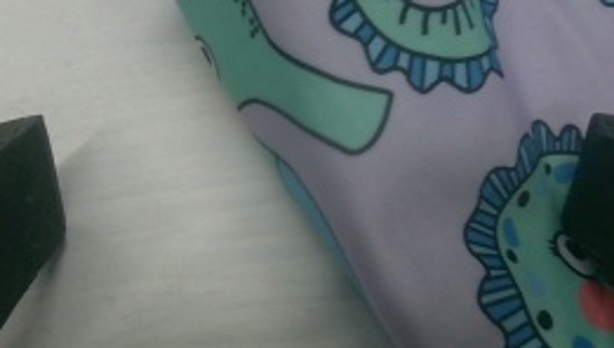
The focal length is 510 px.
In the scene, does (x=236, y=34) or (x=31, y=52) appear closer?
(x=236, y=34)

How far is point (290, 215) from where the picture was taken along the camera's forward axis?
98 mm

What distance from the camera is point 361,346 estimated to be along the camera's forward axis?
0.302 feet

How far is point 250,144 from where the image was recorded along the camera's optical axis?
0.333 ft

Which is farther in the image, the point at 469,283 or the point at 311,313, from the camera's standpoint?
the point at 311,313

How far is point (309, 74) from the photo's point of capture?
0.230 feet

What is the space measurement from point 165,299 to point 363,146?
0.153 feet

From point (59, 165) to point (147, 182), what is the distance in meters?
0.017

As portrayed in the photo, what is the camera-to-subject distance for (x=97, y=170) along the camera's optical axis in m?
0.097

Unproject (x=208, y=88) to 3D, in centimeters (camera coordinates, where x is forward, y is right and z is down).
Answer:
(10.4, -2.0, -1.8)

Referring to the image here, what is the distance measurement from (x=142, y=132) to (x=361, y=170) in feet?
0.165

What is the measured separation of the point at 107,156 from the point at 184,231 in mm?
22

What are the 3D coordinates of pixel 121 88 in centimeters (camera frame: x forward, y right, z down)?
(10.2, -3.8, -1.8)

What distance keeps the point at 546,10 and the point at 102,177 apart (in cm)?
8.6

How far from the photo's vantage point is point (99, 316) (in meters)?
0.088

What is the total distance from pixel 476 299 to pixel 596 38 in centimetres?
5.0

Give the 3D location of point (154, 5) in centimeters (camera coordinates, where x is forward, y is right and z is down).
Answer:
(10.9, -3.3, -3.6)

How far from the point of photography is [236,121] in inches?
4.04

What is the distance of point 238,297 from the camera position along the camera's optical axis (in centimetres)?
9.2

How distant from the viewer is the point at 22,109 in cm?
9.9

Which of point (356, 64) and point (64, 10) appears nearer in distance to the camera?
point (356, 64)
